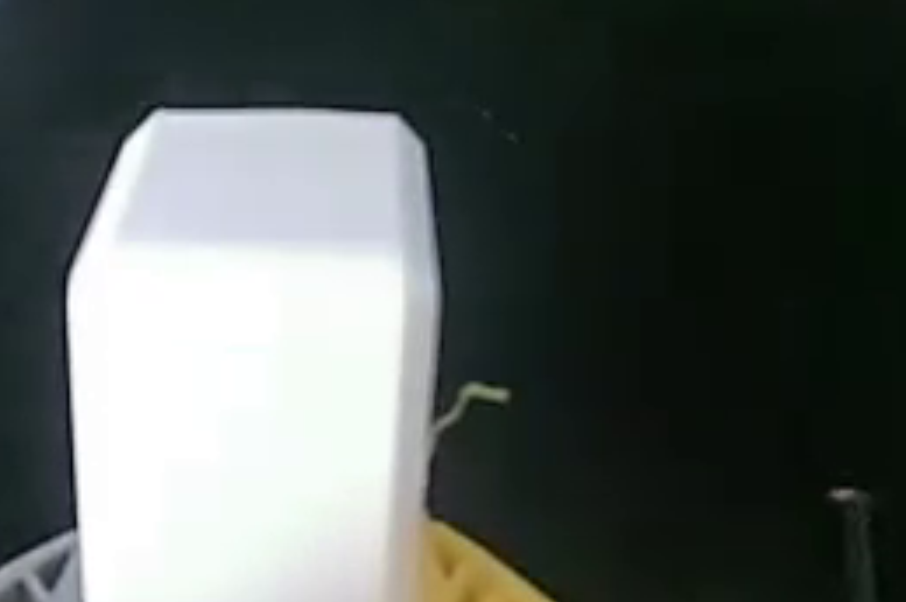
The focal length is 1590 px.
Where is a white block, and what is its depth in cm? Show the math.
Pixel: (250, 393)
Edges: (78, 507), (425, 507)
Size in pixels = 425 - 78 = 347 px
Actual size: about 2.4 cm
Depth = focal length * actual size / size in pixels = 1590 * 2.4 / 347 = 11.0 cm
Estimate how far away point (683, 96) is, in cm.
15.6
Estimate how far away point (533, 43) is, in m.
0.160
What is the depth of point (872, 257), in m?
0.151
